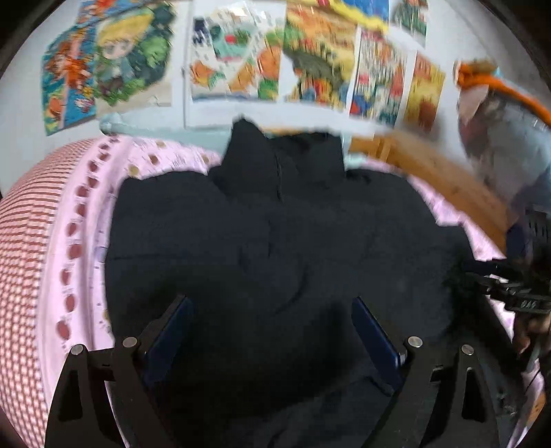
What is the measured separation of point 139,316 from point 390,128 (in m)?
0.967

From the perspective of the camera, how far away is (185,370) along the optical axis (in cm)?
10.5

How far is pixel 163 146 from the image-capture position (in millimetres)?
286

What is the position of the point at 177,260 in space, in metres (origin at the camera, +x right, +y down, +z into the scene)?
(-0.073, 0.016, 0.153)

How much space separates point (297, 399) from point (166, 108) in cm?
68.2

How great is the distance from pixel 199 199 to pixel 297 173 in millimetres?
164

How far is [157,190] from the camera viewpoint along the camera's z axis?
0.615ft

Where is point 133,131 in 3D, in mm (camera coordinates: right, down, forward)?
(-325, -252, 371)

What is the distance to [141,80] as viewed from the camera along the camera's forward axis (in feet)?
1.254

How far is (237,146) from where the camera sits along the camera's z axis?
267 millimetres

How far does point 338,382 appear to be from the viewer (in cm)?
11.2

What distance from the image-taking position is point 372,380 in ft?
0.374

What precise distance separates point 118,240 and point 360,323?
0.191 metres

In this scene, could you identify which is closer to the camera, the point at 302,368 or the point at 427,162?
the point at 302,368

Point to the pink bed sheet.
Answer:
[83,276]

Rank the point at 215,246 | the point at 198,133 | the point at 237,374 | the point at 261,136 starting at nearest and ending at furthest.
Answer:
the point at 237,374 < the point at 215,246 < the point at 261,136 < the point at 198,133

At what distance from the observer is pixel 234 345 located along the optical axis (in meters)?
0.123

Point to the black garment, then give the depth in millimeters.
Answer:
(276, 241), 189 millimeters

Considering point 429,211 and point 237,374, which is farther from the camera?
point 429,211
